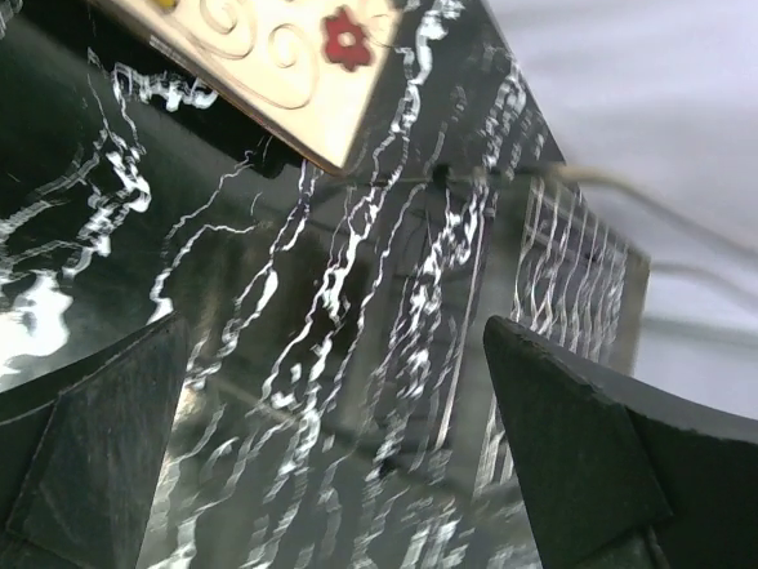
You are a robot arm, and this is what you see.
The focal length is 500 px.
Ignoring left-right and up-down, how far ahead of the fingers along the tool axis is the flower-patterned cream plate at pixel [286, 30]? around 20.4 centimetres
Is the flower-patterned cream plate found on the right side of the jaws from the camera's view? Answer yes or no. no
